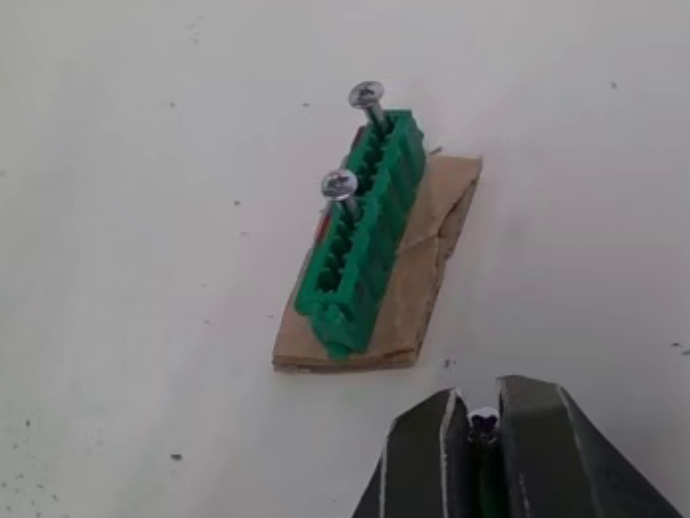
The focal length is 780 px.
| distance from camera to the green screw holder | 13 centimeters |
